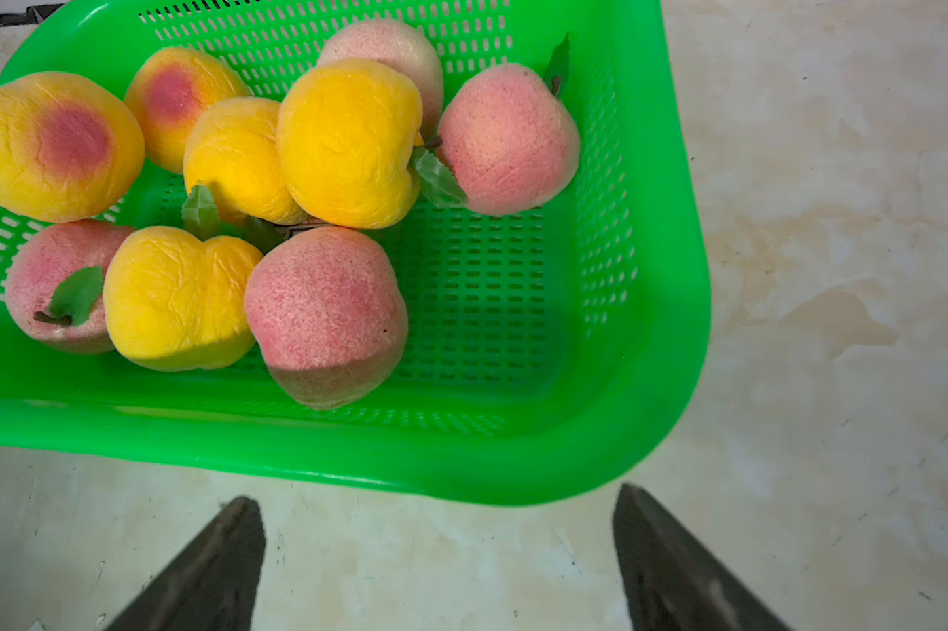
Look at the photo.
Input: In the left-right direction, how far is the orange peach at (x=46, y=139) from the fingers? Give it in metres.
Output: Left: 0.194 metres.
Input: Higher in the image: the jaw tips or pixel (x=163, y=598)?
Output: The jaw tips.
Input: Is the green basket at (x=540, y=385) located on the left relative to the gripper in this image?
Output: No.
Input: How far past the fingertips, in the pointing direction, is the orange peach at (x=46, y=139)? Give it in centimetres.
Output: About 16.1 centimetres.
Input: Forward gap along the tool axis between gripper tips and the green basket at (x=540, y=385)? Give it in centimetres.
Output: About 11.8 centimetres.
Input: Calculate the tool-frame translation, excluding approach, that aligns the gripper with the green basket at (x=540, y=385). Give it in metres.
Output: Right: 0.050 metres, then down: 0.067 metres.
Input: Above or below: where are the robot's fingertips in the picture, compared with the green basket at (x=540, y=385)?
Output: Below.
